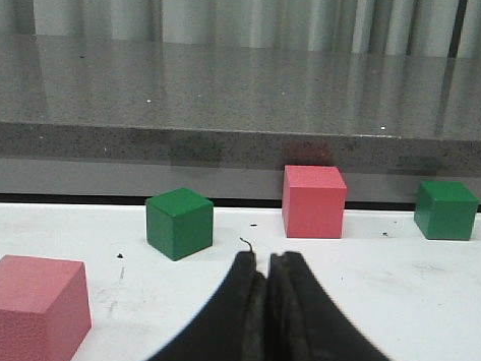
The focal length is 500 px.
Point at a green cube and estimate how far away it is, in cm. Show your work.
Location: (179, 215)
Endpoints: (178, 189), (181, 257)
Span in pixels = √((181 − 178)² + (257 − 189)²) = 68 px
Real span ≈ 6.9 cm
Distance = focal length × real span ÷ span in pixels = 500 × 6.9 ÷ 68 = 50.7 cm
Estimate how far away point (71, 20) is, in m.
1.115
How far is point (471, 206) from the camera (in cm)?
53.2
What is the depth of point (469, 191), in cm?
55.0
